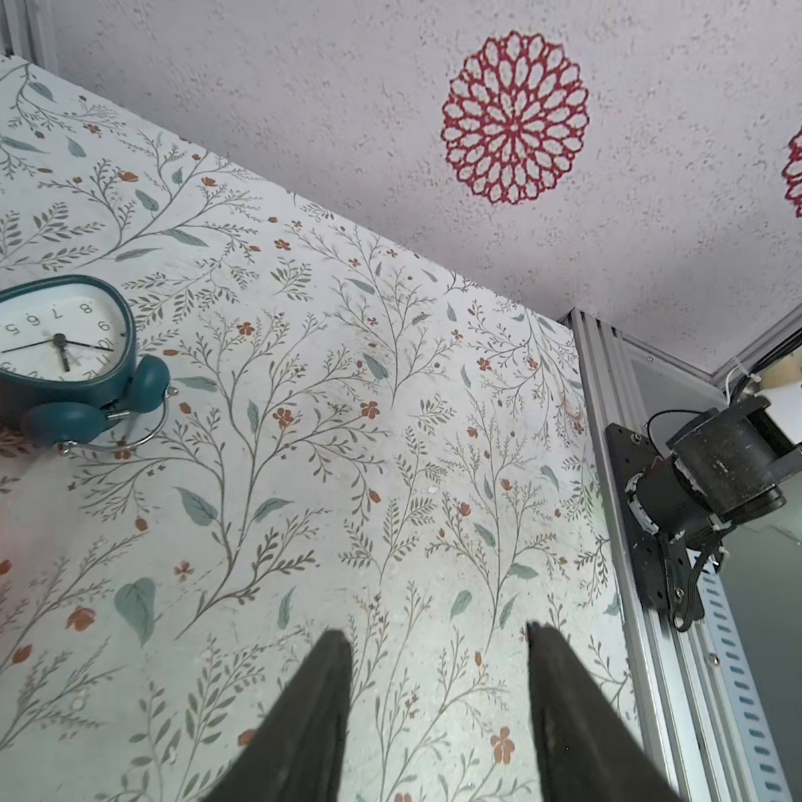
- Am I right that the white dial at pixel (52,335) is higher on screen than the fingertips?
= yes
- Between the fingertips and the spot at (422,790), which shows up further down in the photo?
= the spot at (422,790)
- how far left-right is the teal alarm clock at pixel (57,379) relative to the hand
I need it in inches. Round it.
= left: 9
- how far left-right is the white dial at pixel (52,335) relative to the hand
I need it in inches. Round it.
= left: 9
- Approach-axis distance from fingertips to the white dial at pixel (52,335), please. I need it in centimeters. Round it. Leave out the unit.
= 18
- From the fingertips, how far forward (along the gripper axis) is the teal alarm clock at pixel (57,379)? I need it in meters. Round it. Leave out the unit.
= 0.17
